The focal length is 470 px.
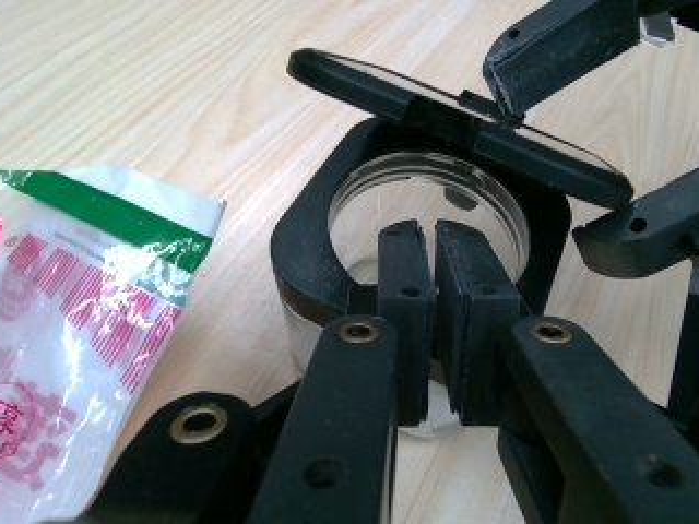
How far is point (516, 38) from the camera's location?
0.122 m

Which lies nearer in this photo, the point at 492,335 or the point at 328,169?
the point at 492,335

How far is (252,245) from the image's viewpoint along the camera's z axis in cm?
22.2

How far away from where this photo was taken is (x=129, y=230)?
146 millimetres

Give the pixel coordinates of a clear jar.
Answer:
(429, 223)

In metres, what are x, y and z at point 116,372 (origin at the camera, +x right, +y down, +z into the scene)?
(-0.062, 0.030, 0.133)

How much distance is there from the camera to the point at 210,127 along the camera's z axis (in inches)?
10.33

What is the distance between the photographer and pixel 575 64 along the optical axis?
4.80 inches

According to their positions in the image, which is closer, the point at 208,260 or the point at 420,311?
the point at 420,311

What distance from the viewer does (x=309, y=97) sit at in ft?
0.918

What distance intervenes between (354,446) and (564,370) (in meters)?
0.030

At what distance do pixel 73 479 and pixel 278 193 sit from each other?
148 mm

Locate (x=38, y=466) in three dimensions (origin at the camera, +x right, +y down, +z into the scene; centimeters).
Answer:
(-7.9, 5.2, 12.8)

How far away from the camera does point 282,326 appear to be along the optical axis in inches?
7.91

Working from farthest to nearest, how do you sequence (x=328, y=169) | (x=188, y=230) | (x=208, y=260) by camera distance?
(x=208, y=260)
(x=188, y=230)
(x=328, y=169)

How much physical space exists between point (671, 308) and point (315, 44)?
258mm

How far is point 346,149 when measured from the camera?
5.08 inches

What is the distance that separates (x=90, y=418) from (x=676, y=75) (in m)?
0.395
